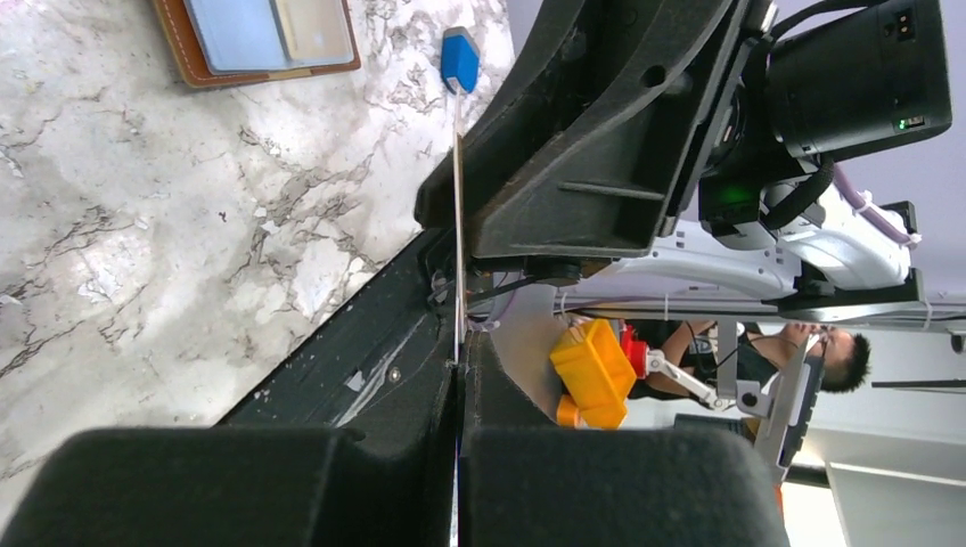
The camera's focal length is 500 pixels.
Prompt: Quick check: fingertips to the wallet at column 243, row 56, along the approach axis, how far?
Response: Something like 159 mm.

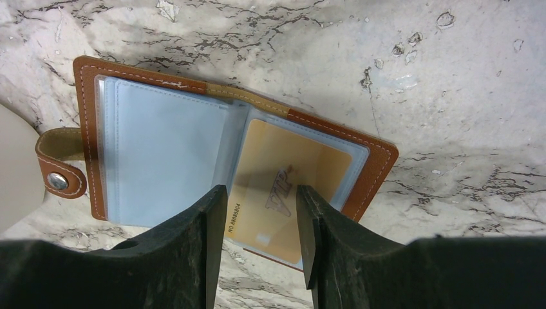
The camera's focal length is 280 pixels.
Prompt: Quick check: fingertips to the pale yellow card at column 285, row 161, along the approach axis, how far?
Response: Something like 11 mm.

